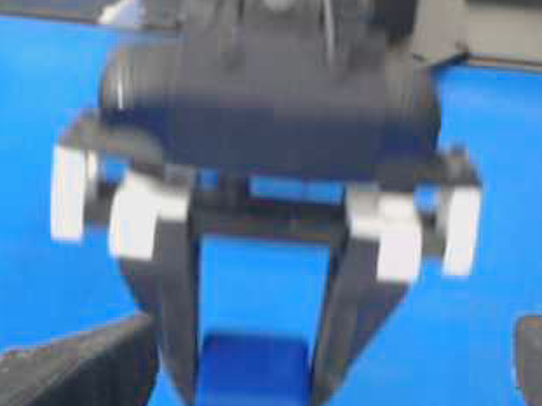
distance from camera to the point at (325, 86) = 0.290 m.
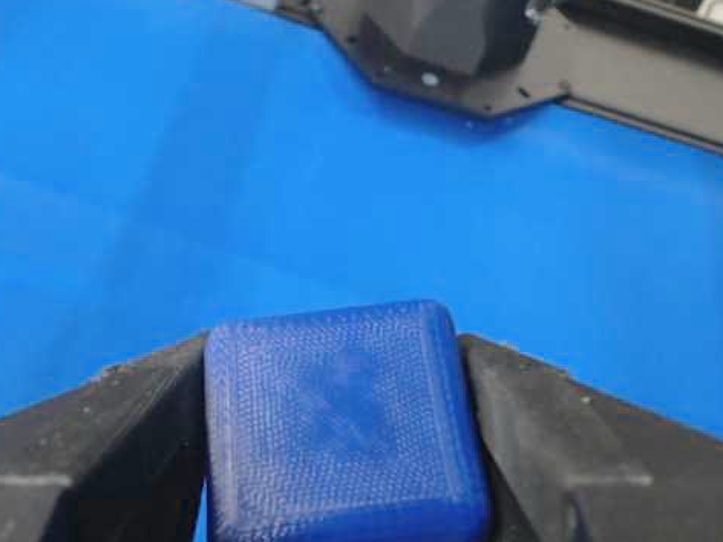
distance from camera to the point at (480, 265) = 0.630 m.
